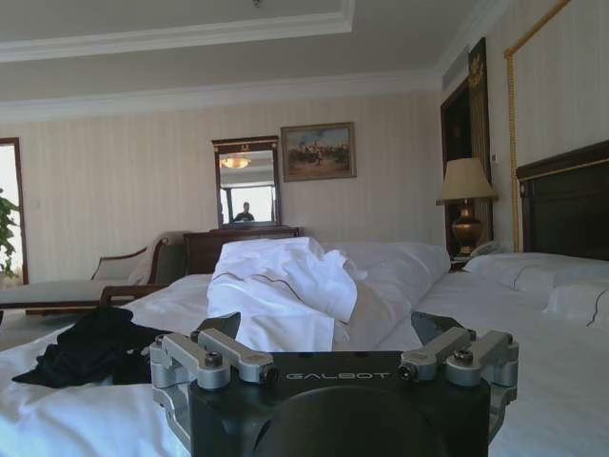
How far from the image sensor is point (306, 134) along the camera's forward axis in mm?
4089

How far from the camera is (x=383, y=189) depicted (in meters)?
4.060

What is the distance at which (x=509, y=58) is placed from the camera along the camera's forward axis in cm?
244.1

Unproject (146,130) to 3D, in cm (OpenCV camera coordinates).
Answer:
(-179.4, -114.9, 421.0)

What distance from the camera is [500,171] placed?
8.741 feet

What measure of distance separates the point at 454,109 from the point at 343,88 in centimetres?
117.5

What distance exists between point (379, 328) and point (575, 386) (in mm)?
419

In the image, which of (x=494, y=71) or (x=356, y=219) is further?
(x=356, y=219)

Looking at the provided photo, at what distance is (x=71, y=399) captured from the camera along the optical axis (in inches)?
23.85

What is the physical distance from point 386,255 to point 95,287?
10.973ft

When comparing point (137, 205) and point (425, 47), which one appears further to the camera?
point (137, 205)

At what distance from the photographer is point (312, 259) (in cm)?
89.1

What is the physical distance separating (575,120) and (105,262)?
436.6 centimetres

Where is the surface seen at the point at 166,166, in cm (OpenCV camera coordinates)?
(-155.4, -75.0, 420.7)

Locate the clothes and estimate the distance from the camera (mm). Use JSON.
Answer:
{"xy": [90, 348], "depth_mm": 769}

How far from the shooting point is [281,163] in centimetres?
411.7

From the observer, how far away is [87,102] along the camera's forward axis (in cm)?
423.3

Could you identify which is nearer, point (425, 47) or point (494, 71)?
point (494, 71)
